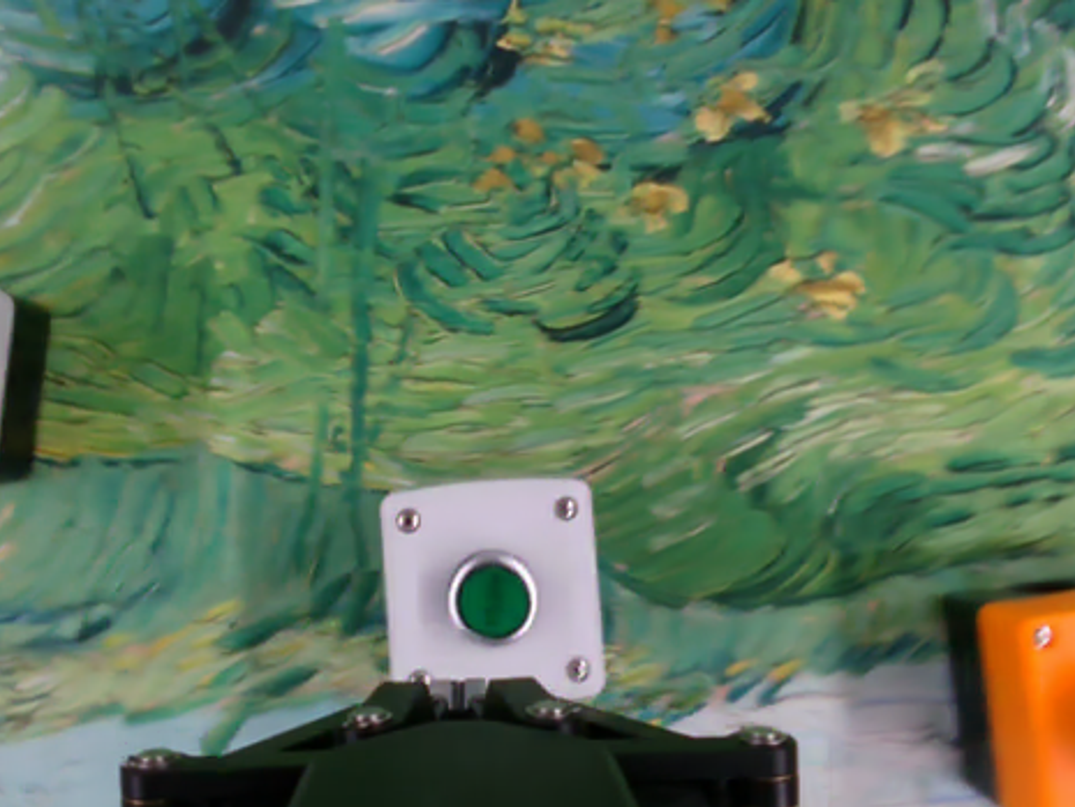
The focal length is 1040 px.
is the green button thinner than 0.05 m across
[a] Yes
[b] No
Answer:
a
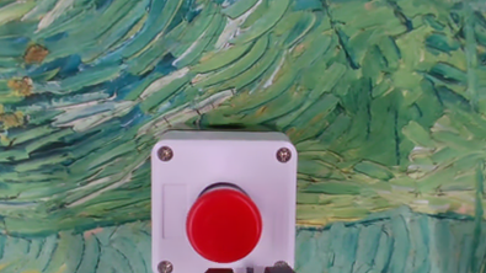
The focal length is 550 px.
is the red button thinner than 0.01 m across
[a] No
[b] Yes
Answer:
a
